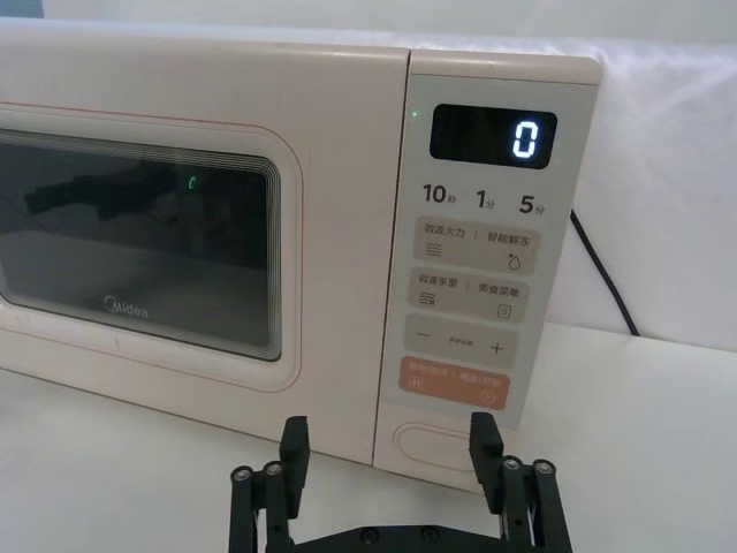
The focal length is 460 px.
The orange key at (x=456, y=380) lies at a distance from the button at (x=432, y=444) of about 4.7 centimeters.
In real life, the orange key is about 5.9 centimeters long.
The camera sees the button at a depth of 26.7 centimeters.
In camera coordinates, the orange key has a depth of 24.8 centimeters.
